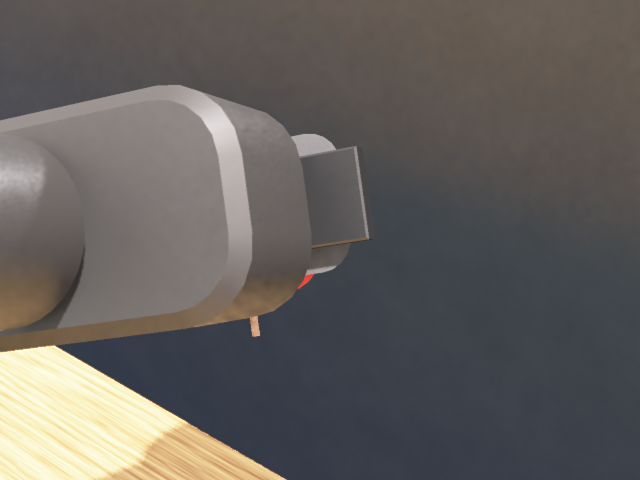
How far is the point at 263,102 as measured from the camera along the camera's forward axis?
0.71 m

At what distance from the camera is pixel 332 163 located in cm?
23.3

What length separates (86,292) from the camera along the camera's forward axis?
0.682ft

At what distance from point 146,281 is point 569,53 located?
39.8 cm

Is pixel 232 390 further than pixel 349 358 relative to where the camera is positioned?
Yes

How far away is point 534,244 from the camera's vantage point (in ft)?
2.00

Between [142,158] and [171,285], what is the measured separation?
0.03 metres

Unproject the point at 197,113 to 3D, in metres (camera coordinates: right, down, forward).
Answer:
(-0.025, -0.025, 0.199)

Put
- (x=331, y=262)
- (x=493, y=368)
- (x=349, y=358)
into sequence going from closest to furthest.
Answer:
(x=331, y=262), (x=493, y=368), (x=349, y=358)

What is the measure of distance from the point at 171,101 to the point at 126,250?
0.104 ft

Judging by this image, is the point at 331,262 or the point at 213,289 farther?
the point at 331,262

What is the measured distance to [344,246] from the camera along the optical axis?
23.9 centimetres

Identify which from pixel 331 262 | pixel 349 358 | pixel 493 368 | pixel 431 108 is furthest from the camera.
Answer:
pixel 349 358

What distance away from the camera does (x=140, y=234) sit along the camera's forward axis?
0.20 meters

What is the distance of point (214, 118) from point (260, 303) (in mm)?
43

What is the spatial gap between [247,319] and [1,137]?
63.4 cm

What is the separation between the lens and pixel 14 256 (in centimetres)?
18.4

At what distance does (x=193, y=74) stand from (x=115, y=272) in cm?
56.0

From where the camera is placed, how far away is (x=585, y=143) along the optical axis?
560 millimetres

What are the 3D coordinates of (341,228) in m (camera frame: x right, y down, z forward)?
(0.005, -0.003, 0.233)

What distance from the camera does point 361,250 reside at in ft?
2.32

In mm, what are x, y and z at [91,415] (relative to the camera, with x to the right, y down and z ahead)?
(-116, 89, 508)

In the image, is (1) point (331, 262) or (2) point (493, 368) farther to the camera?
(2) point (493, 368)
